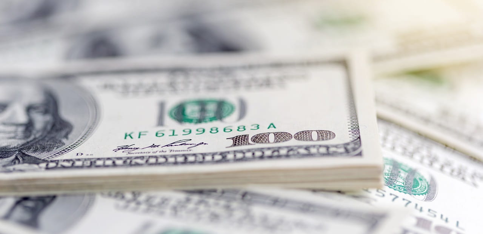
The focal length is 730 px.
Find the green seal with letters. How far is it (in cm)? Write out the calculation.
Position in the image: (201, 110)
Opposite edges: (168, 113), (234, 108)
Apparent size = sqrt((234 - 168)**2 + (113 - 108)**2) = 66 px
Actual size ~ 1.8 cm
Distance from the camera = focal length * actual size / apparent size = 730 * 1.8 / 66 = 19.9 cm
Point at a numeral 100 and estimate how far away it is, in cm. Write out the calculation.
Position in the image: (282, 137)
Opposite edges: (227, 139), (334, 134)
Apparent size = sqrt((334 - 227)**2 + (139 - 134)**2) = 107 px
Actual size ~ 2.7 cm
Distance from the camera = focal length * actual size / apparent size = 730 * 2.7 / 107 = 18.4 cm
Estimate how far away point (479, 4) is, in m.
0.265
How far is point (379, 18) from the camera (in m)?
0.262
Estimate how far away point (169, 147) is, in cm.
18.3
